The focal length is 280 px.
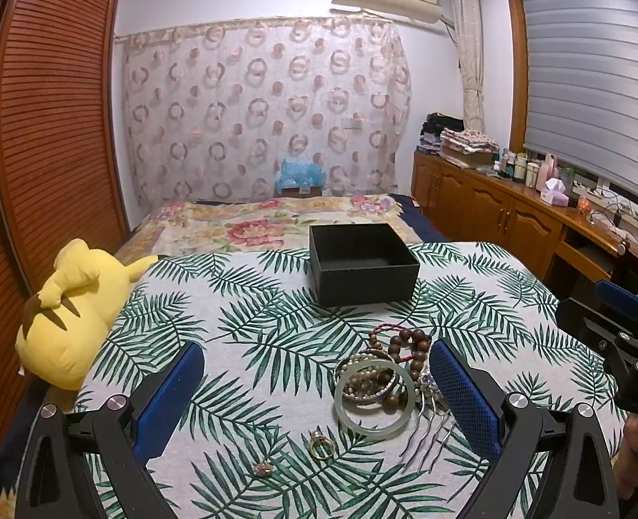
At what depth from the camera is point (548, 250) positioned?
1004mm

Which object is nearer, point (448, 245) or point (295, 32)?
point (448, 245)

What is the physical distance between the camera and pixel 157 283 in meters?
0.381

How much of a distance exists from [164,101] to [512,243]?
2.530m

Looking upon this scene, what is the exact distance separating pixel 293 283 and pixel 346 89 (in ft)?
6.673

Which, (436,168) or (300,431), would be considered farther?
(436,168)

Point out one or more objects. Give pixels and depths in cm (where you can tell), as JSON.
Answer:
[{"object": "brown wooden bead bracelet", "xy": [411, 348]}, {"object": "yellow plush toy", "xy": [74, 314]}, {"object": "pale green bangle", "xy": [375, 397]}, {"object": "open black box", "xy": [363, 264]}, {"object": "silver hair comb", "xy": [429, 432], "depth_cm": 19.9}, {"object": "floral quilt", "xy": [272, 223], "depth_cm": 131.1}]

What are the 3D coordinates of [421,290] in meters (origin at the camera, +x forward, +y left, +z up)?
(0.381, -0.147, -0.044)

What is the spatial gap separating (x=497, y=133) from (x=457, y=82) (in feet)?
2.178

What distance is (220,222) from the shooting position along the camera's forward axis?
1328 mm

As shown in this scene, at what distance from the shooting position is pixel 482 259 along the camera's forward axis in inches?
18.13

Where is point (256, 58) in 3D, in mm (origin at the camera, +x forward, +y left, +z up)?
(1665, 463, 1503)

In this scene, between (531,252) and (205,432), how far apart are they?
150.1cm

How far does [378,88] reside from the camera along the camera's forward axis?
1.898 meters

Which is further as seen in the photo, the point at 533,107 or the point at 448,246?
the point at 533,107

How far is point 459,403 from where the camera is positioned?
0.263 ft

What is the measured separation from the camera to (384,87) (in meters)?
1.894

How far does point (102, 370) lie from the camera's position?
0.230 metres
